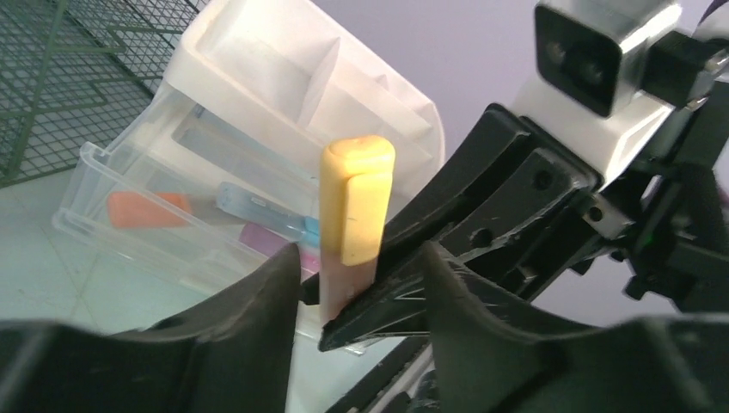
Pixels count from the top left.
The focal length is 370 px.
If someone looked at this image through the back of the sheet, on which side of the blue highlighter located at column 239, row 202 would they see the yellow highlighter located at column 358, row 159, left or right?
left
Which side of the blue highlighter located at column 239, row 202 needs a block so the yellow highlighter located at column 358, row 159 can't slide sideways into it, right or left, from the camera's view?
right
